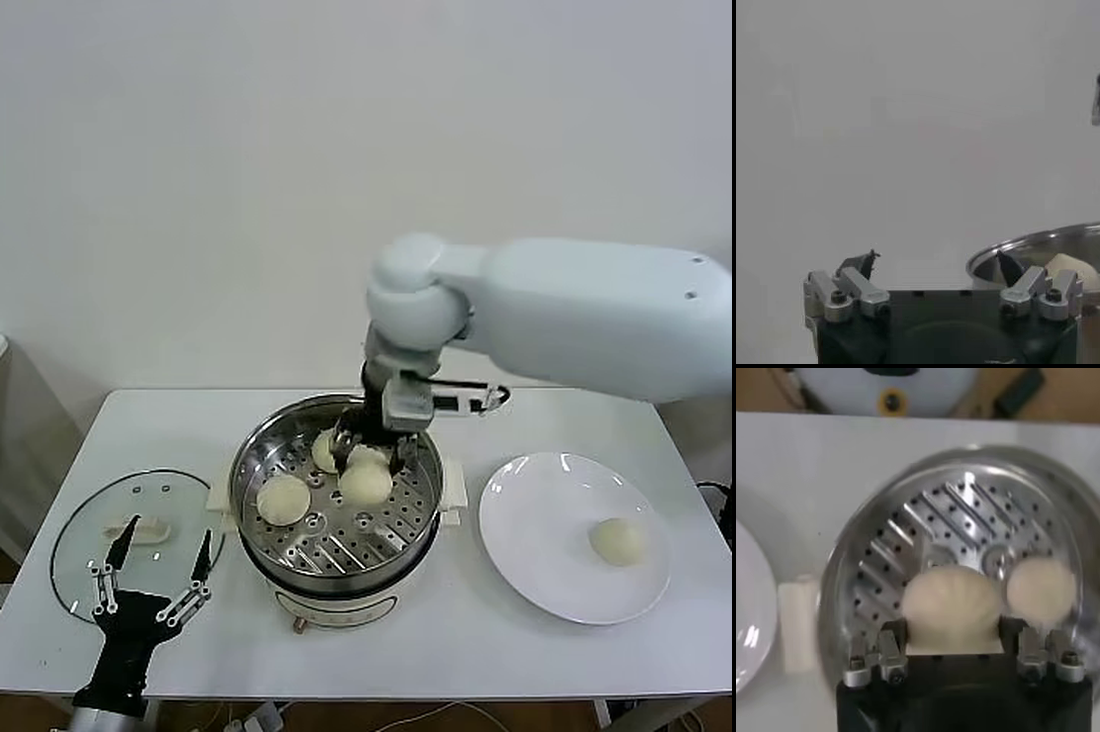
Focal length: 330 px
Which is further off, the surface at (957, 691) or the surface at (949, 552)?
The surface at (949, 552).
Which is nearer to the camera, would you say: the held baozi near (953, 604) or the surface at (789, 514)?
The held baozi near (953, 604).
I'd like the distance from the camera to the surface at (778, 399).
Around 1.123 m.
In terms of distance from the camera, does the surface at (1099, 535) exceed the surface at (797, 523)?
Nope.
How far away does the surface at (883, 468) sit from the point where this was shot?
Around 0.476 m.
